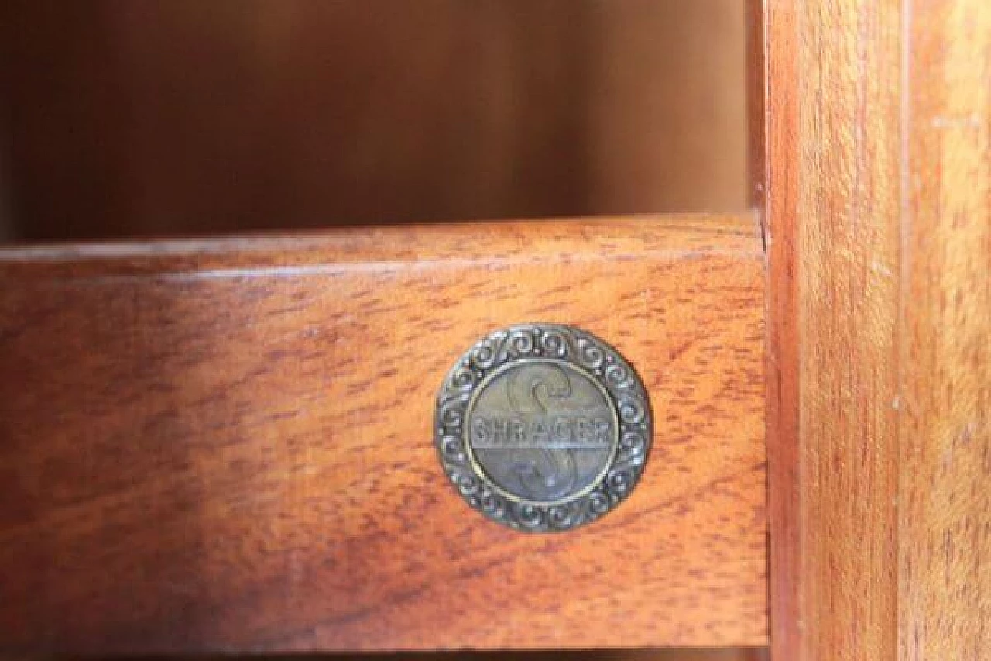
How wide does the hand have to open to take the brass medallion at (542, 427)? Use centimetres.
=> 2.5
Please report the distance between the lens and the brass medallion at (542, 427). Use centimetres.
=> 22.5
